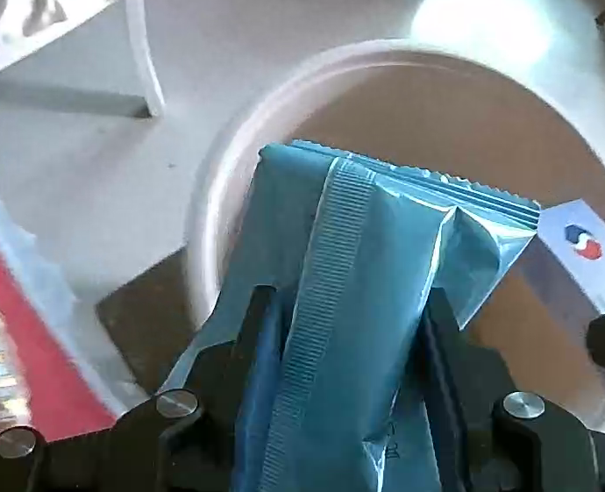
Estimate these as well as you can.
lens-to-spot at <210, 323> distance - 5.3 in
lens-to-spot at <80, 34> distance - 41.8 in
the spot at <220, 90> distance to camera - 42.6 in
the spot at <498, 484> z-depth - 2.7 in
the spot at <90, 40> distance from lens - 41.8 in
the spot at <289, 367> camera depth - 4.6 in
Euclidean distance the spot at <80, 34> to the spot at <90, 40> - 1.3 in
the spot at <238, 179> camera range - 10.8 in
